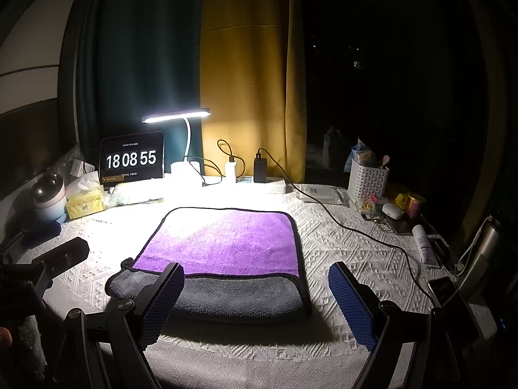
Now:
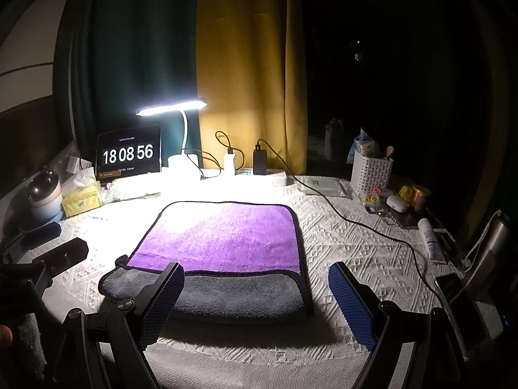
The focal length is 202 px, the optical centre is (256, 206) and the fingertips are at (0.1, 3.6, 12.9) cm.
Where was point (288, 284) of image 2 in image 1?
[287, 286]
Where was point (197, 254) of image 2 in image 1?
[201, 257]
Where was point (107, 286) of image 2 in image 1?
[114, 287]
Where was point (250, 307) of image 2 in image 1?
[252, 307]
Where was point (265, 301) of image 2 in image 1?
[266, 302]
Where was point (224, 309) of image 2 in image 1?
[227, 308]
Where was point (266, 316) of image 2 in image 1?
[267, 316]
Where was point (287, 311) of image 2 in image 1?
[287, 310]
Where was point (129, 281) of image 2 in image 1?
[136, 283]
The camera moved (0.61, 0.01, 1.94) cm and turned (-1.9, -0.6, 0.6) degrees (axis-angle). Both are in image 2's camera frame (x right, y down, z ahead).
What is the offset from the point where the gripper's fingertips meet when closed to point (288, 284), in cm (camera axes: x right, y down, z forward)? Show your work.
Match in image 1: (287, 286)
Lens distortion: small
Corrected for the turn = (287, 286) rotated by (1.9, 0.6, -0.6) degrees = (290, 278)
Disparity in y = 278 - 284 = -6 px, too small to triangulate
Estimated depth ≈ 25.5 cm
Right of the camera ≈ 4.2 cm
Down from the camera ≈ 10.5 cm
Offset = (right, down, depth) - fingertips = (4.2, 10.5, 25.5) - (0.1, 3.6, 12.9) = (4.1, 6.9, 12.6) cm
Between the fingers? no
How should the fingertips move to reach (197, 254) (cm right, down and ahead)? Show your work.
Match in image 1: (201, 257)
Lens distortion: small
Corrected for the turn = (201, 257) rotated by (1.9, 0.6, -0.6) degrees = (204, 250)
Disparity in x = 204 - 197 = 7 px, too small to triangulate
Estimated depth ≈ 32.2 cm
Right of the camera ≈ -10.0 cm
Down from the camera ≈ 7.9 cm
Offset = (right, down, depth) - fingertips = (-10.0, 7.9, 32.2) - (0.1, 3.6, 12.9) = (-10.1, 4.3, 19.3) cm
Between the fingers? no
